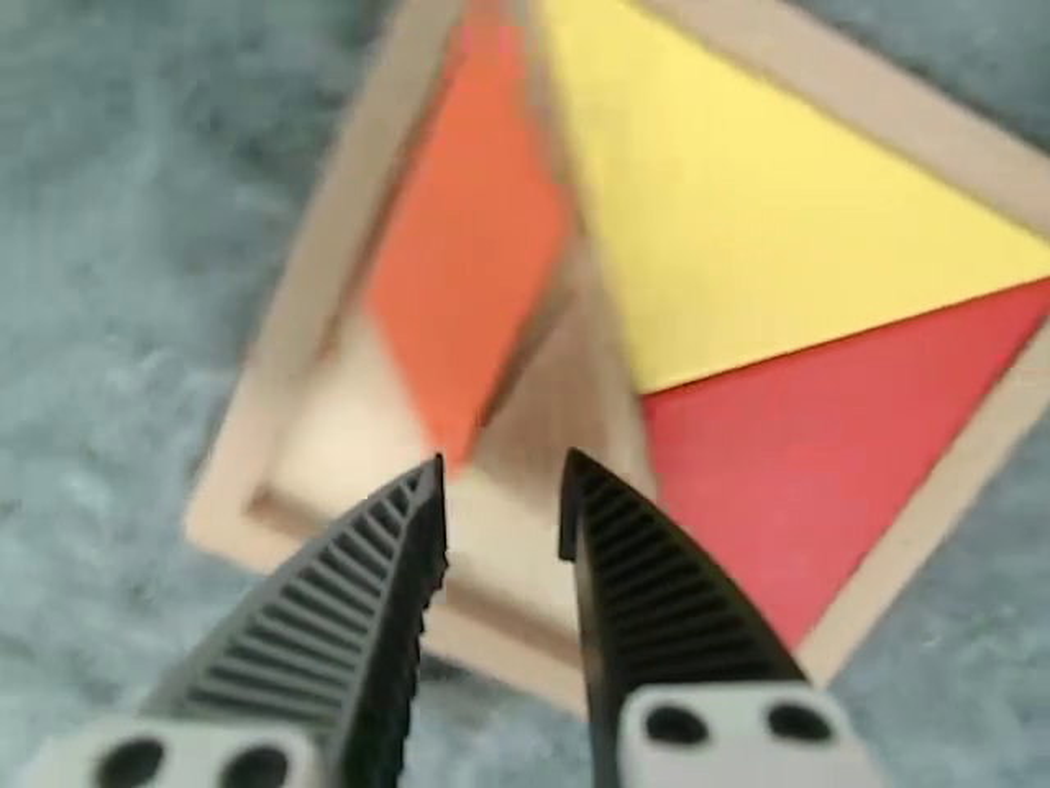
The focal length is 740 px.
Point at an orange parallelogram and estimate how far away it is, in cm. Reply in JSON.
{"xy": [468, 247], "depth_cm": 11.7}
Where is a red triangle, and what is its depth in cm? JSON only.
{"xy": [804, 476], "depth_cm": 12.4}
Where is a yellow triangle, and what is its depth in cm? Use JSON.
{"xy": [755, 215], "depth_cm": 11.2}
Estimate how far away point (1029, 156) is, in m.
0.10
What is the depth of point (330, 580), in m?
0.09
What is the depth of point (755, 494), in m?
0.13
